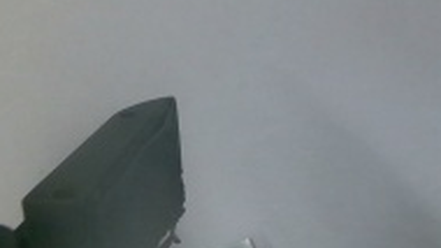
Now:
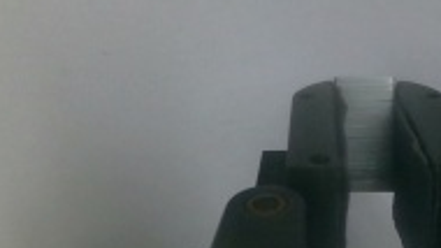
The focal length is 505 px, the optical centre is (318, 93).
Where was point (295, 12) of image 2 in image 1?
[204, 95]
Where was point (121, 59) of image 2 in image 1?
hidden
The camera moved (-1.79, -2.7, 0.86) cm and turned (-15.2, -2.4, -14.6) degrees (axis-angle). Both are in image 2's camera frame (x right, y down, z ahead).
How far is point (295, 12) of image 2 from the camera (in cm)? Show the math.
Same point in image 1: (204, 95)
Lens distortion: small
Corrected for the turn = (204, 95) rotated by (15.2, 2.4, 14.6) degrees = (242, -68)
Disparity in y = -68 − 12 = -80 px
Pixels from centre = -68 − 93 = -161 px
Depth = (focal length × move down − pixels from centre × move ahead) ÷ disparity = (505 × (-2.7) − (-161) × 0.86) ÷ (-80) = (-1363.5 − (-138.46)) ÷ (-80) = -1225.04 ÷ (-80) = 15.3 cm
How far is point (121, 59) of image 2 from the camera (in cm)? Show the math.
Same point in image 1: hidden, so can't triangulate
Depth ≈ 15.1 cm
